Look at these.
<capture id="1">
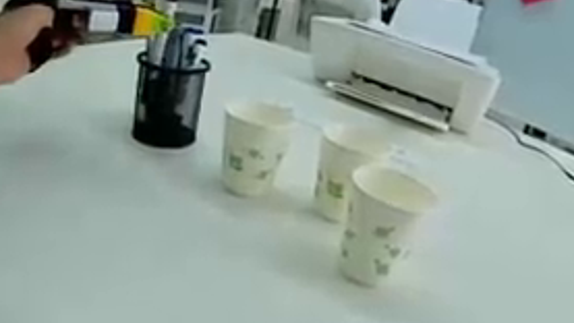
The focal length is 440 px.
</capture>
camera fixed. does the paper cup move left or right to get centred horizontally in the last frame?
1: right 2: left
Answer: 2
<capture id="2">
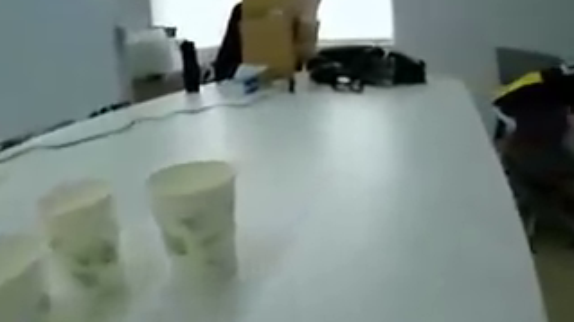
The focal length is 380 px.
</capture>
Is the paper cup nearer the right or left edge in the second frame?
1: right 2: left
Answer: 2
